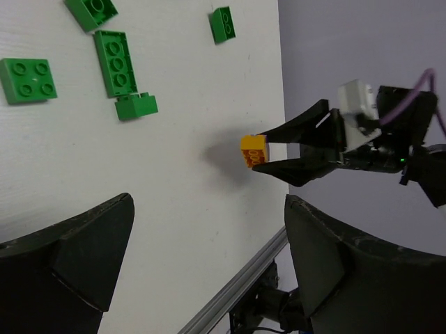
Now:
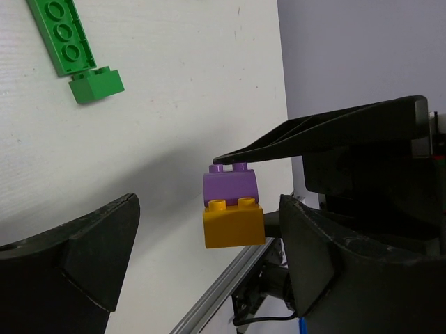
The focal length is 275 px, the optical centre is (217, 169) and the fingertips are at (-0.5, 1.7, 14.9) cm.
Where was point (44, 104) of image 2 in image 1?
[95, 118]
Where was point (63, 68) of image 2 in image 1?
[113, 91]
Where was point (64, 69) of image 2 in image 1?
[114, 92]
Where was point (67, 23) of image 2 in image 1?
[121, 57]
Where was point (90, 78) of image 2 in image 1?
[134, 99]
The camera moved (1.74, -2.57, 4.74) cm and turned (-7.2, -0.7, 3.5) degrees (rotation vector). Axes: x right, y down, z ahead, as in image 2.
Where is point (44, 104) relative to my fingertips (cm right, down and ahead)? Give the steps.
Same point in image 1: (95, 118)
Lens distortion: small
Without the rotation = (95, 118) rotated by (7.2, 0.7, -3.5) degrees = (91, 89)
Disparity in x = 91 - 44 = 47 px
Pixels from centre = 91 - 217 = -126 px
Depth = (focal length * move right - pixels from centre * move ahead) / disparity = (275 * 1.74 - (-126) * 4.74) / 47 = (478.5 - (-597.24)) / 47 = 1075.74 / 47 = 22.9 cm
Right of the camera: about -14.6 cm
Down from the camera: about -5.5 cm
From the fingertips = (right, down, depth) - fingertips = (-14.6, -5.5, 22.9) - (-0.5, 1.7, 14.9) = (-14.1, -7.2, 8.0) cm
Between the fingers? no
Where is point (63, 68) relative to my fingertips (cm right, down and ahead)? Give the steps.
Same point in image 1: (113, 91)
Lens distortion: small
Without the rotation = (113, 91) rotated by (7.2, 0.7, -3.5) degrees = (107, 59)
Disparity in x = 107 - 63 = 44 px
Pixels from centre = 107 - 217 = -110 px
Depth = (focal length * move right - pixels from centre * move ahead) / disparity = (275 * 1.74 - (-110) * 4.74) / 44 = (478.5 - (-521.4)) / 44 = 999.9 / 44 = 22.7 cm
Right of the camera: about -13.0 cm
Down from the camera: about -8.5 cm
From the fingertips = (right, down, depth) - fingertips = (-13.0, -8.5, 22.7) - (-0.5, 1.7, 14.9) = (-12.5, -10.2, 7.8) cm
Between the fingers? no
